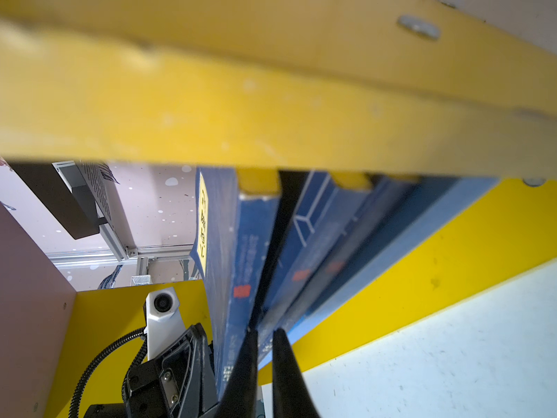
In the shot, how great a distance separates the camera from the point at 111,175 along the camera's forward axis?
1.705 feet

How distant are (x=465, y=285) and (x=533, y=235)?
0.050 metres

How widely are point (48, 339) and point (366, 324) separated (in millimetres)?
453

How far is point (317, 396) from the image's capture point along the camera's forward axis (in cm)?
38.5

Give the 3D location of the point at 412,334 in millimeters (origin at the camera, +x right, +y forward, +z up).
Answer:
(121, 224, -108)

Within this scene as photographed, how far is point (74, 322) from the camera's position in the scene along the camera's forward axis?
0.397 m

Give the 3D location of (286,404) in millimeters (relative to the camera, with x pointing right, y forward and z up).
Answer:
(2, 61, -47)

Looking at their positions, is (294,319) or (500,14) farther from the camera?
(500,14)

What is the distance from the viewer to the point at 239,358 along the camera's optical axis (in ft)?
0.250

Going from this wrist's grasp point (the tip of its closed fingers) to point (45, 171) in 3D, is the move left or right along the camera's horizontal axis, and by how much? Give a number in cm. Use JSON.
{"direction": "left", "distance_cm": 27.2}

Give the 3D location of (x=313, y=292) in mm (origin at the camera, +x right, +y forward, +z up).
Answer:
(13, 89, -29)

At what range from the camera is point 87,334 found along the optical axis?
0.392 m

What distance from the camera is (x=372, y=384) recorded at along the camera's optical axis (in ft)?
0.887

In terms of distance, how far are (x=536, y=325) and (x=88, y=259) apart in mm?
967

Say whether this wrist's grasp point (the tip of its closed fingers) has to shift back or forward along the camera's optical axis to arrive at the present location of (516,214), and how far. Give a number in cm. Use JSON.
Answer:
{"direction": "forward", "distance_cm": 5.0}

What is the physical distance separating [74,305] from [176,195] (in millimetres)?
307

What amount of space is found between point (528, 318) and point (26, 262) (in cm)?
49.8

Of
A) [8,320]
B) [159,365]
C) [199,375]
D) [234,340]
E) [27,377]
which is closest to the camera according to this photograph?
[234,340]

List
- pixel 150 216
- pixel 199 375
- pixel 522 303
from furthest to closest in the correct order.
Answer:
1. pixel 150 216
2. pixel 199 375
3. pixel 522 303

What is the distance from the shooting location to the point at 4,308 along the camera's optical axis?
0.251m

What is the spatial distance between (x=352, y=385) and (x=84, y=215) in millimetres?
446

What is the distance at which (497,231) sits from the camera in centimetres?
15.3

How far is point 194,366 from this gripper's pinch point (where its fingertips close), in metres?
0.151

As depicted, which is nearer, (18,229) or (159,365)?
(159,365)

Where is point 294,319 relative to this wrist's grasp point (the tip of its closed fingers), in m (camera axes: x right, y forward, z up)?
(0.014, 0.012, 0.003)

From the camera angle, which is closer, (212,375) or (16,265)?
(212,375)

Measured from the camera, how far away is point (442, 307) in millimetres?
186
